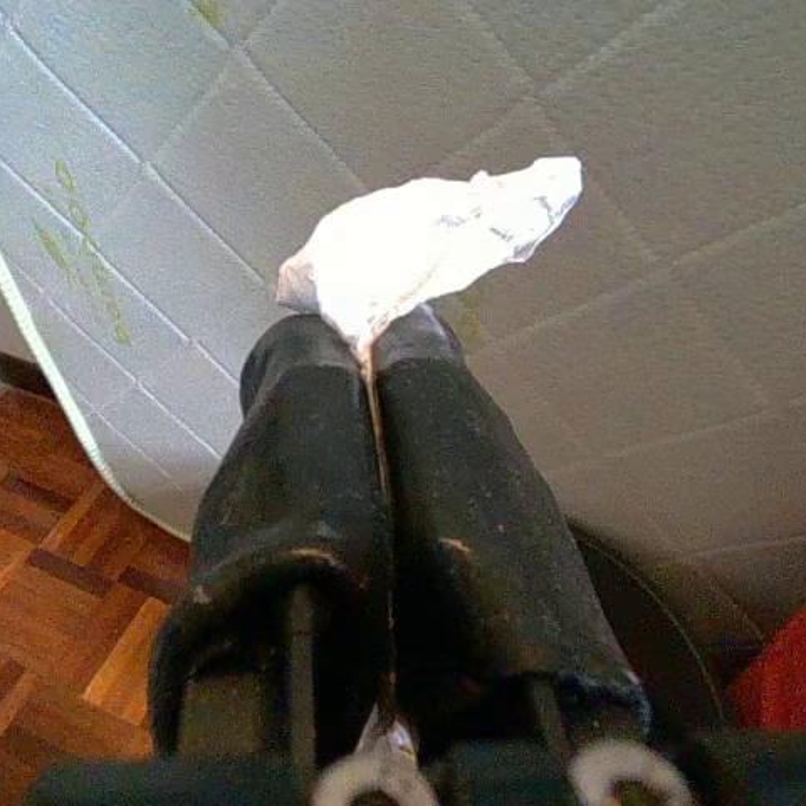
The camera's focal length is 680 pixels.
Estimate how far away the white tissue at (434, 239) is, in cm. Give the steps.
Actual span ≈ 1.7 cm
Edge pixels: (400, 187), (465, 287)
Span in pixels = √((465 − 400)² + (287 − 187)²) = 119 px
Depth = focal length × actual span / span in pixels = 680 × 1.7 / 119 = 9.7 cm
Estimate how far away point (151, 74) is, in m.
0.351
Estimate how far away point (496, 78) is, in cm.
27.8
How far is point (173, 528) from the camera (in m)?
0.794
